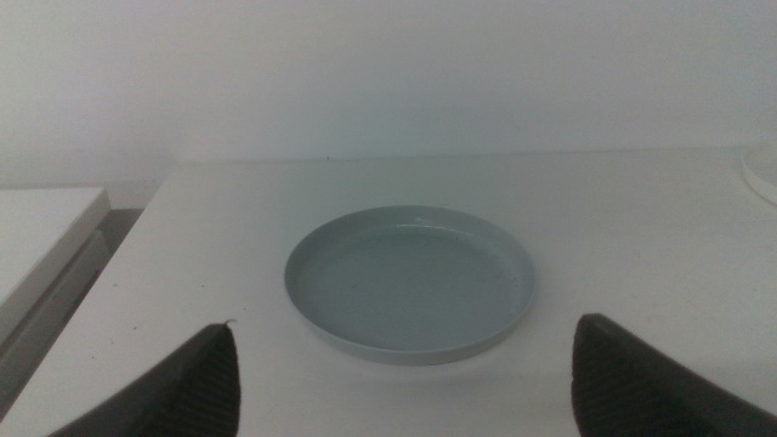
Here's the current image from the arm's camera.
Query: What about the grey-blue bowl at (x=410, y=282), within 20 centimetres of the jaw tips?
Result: Nope.
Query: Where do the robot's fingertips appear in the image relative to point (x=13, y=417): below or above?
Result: Above.
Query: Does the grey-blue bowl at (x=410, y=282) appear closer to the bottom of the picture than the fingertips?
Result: Nope.
